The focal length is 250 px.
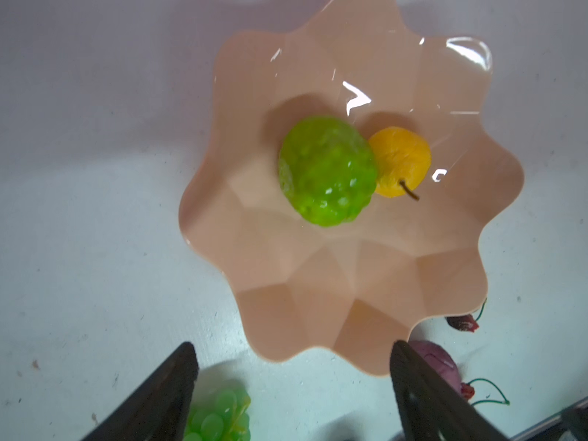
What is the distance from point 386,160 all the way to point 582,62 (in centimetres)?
30.6

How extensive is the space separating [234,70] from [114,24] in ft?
0.387

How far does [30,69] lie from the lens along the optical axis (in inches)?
6.70

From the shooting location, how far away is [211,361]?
0.229 meters

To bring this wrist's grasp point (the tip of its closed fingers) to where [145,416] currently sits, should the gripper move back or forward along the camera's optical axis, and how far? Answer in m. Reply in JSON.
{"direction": "back", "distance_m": 0.031}

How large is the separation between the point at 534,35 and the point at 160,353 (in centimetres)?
47.8

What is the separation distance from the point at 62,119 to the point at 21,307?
13.8 centimetres

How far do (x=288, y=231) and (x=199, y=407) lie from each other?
0.174 meters

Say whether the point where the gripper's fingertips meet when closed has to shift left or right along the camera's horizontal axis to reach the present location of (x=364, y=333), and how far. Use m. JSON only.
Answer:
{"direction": "right", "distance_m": 0.060}

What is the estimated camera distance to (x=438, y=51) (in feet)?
0.585

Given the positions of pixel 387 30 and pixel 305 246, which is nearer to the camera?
pixel 387 30

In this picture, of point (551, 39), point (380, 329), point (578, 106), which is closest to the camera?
point (380, 329)

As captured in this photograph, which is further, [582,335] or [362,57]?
[582,335]

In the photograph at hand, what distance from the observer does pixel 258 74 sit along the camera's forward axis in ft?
0.504

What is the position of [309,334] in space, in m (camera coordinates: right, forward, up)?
(0.012, 0.193, -0.083)

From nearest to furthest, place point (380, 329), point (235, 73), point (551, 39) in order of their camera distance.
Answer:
point (235, 73)
point (380, 329)
point (551, 39)

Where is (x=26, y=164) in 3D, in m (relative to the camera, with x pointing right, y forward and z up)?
(-0.194, 0.177, 0.038)

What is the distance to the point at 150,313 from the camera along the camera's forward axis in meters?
0.211

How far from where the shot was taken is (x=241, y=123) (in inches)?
6.52

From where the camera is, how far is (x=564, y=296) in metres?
0.325

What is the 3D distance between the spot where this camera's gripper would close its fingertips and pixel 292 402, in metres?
0.203

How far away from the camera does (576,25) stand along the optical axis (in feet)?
0.892

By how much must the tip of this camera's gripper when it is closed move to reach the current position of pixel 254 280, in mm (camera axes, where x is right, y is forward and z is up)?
(-29, 91, 8)

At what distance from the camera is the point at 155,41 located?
185mm

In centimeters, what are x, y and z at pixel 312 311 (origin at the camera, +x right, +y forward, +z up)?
(1.5, 20.5, -7.0)

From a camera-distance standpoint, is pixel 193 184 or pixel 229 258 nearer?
pixel 193 184

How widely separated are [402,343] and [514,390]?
0.381 m
